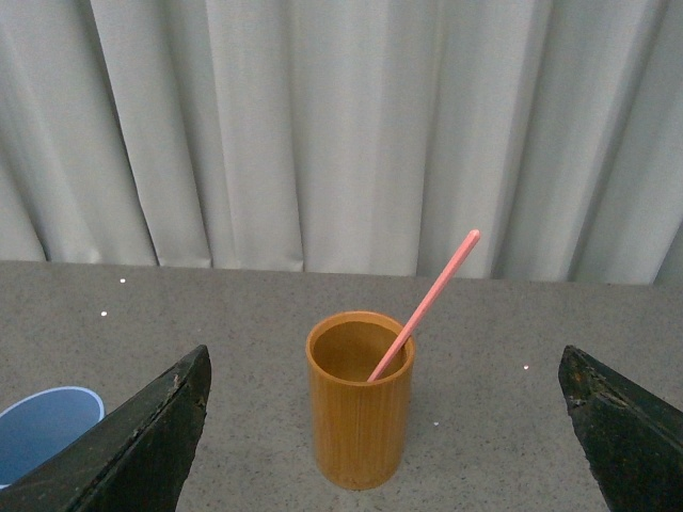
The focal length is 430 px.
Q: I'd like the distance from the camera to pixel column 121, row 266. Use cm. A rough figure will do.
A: 65 cm
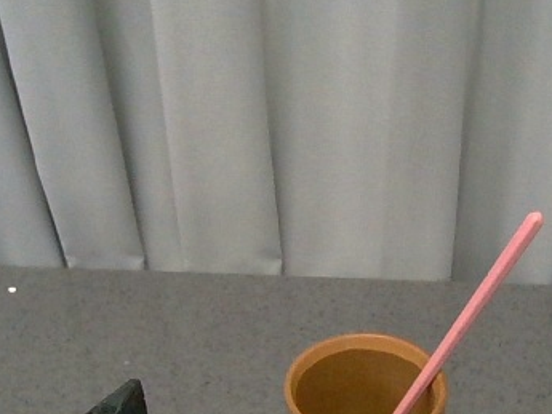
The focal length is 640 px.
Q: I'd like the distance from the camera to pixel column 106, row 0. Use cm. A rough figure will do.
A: 57 cm
